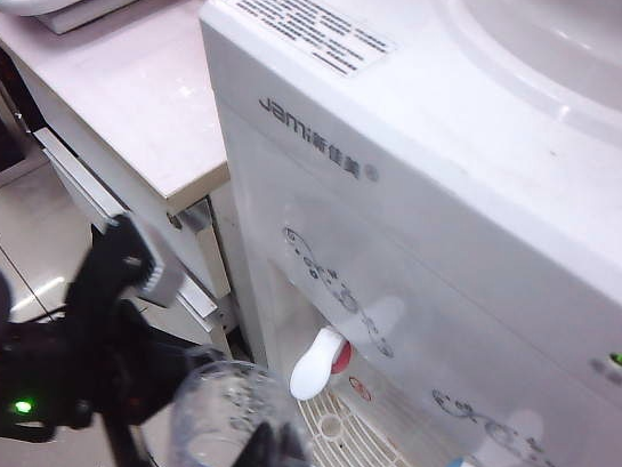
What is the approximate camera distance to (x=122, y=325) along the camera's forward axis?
0.337 metres

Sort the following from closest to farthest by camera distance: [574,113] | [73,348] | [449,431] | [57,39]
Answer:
[574,113] < [449,431] < [73,348] < [57,39]

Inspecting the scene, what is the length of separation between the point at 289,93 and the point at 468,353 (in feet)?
0.408

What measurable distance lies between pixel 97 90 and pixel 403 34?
0.410 m

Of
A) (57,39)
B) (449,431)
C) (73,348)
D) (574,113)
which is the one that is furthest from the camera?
(57,39)

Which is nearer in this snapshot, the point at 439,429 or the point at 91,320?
the point at 439,429

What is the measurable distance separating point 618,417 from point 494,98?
11.0 cm

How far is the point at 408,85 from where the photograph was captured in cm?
18.8

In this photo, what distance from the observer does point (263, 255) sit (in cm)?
33.1

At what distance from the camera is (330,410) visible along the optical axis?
1.650ft

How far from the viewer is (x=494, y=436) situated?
0.737ft

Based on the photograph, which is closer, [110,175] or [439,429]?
[439,429]

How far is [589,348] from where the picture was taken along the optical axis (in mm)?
154

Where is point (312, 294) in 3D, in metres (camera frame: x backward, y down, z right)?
(-0.296, 0.035, 0.001)

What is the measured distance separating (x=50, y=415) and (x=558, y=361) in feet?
0.877

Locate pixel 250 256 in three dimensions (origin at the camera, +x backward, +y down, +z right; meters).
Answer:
(-0.353, 0.016, -0.041)

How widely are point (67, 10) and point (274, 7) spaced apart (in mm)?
446

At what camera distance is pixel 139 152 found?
47.1cm

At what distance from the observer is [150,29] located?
0.589 metres

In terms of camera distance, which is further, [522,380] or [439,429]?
[439,429]

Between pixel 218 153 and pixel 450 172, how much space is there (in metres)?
0.330

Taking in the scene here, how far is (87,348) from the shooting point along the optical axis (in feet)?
1.028

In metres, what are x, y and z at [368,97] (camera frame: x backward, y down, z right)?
(-0.186, -0.049, 0.021)
